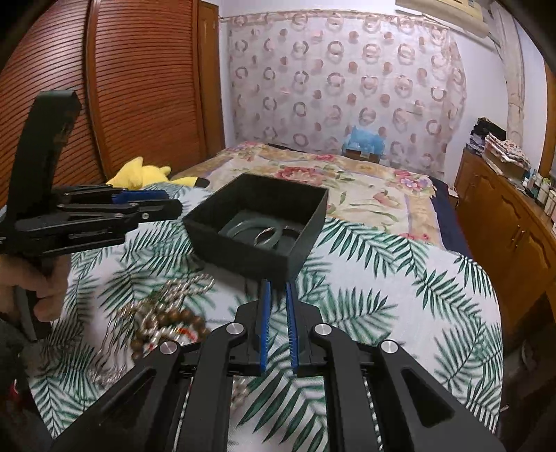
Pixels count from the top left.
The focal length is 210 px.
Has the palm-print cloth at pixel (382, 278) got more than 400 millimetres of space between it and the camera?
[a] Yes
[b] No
[b]
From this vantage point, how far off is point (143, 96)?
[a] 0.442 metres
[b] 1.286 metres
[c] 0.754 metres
[c]
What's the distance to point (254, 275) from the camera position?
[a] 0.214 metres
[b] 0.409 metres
[a]
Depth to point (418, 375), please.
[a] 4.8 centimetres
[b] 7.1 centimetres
[a]
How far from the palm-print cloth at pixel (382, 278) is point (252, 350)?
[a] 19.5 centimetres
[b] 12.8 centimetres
[a]
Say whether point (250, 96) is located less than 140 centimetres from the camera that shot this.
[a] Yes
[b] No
[b]
